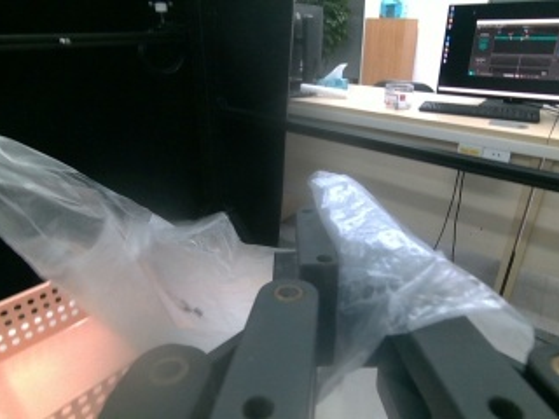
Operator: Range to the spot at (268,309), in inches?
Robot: 2.7in.
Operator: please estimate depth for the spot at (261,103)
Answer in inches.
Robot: 57.0in.
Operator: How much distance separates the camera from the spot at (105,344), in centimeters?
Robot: 52.8cm.
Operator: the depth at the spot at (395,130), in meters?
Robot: 1.433m.
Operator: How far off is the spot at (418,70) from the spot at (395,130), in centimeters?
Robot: 235.9cm.
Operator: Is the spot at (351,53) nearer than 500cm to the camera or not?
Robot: Yep.
